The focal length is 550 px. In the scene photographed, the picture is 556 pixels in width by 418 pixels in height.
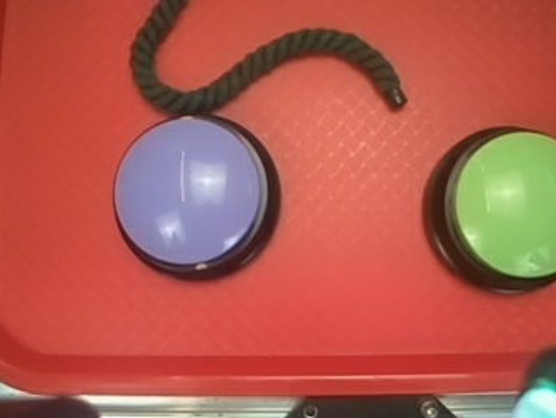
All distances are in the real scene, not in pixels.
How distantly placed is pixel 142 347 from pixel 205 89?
144 millimetres

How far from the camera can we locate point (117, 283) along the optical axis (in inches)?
11.92

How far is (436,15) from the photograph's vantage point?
31.2 cm

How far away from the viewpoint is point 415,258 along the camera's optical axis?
294mm

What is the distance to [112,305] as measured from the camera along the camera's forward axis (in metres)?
0.301

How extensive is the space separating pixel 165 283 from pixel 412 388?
0.141m

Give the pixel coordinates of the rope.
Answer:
(252,60)

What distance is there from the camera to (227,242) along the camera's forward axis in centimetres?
25.7

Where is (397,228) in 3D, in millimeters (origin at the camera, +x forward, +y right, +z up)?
(296, 65, -11)

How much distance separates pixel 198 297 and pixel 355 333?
8.6cm

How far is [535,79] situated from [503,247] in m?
0.111

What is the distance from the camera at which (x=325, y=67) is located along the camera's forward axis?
31.2 centimetres

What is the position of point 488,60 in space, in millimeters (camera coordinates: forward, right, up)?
(306, 119, 85)

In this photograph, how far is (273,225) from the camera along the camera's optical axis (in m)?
0.284

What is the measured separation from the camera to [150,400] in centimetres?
29.9
